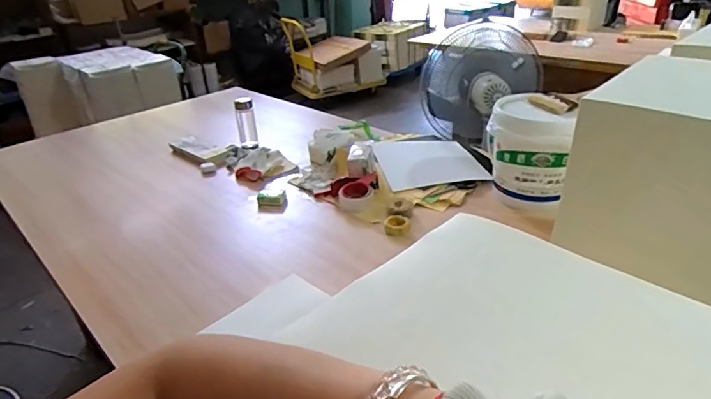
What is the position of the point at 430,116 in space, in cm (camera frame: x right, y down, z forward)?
(46.3, -51.4, 291.1)

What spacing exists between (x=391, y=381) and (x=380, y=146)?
3.998ft

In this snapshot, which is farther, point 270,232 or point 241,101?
point 241,101

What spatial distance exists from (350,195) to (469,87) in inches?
24.04

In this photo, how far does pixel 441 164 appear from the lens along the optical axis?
1521 millimetres

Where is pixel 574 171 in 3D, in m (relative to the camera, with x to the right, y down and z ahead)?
(0.264, -0.034, 0.569)

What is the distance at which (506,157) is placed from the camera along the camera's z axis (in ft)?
4.018

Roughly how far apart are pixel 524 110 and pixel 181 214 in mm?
1153

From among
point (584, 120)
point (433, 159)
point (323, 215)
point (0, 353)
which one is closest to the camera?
point (584, 120)

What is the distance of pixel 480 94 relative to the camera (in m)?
1.505

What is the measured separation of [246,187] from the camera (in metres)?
1.511

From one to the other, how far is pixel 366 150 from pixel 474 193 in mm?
340

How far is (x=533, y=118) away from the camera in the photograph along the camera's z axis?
115.4 centimetres

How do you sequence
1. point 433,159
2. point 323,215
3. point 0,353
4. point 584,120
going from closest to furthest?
point 584,120 → point 323,215 → point 433,159 → point 0,353

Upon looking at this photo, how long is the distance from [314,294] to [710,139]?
2.242ft

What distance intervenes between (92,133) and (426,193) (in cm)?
153.4

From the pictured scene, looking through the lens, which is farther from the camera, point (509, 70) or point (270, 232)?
point (509, 70)

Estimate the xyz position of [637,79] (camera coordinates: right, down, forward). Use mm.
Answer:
(339, -145, 567)

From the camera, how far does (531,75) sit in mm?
1608

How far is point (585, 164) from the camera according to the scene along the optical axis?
21.89 inches

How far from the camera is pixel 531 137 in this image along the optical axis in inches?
45.37

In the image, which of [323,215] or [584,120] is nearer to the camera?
[584,120]

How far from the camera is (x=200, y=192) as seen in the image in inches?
60.61
